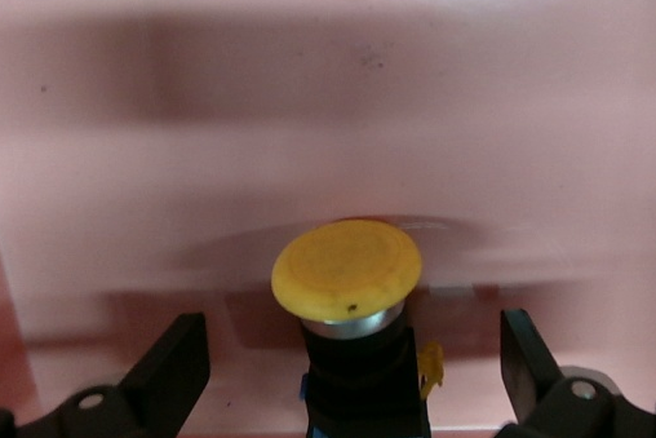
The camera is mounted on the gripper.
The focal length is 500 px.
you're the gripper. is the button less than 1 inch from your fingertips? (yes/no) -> No.
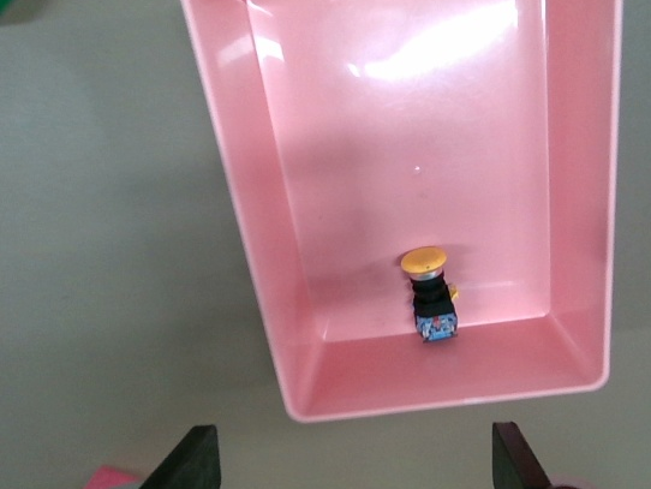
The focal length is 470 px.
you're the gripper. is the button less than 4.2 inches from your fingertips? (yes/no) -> No.
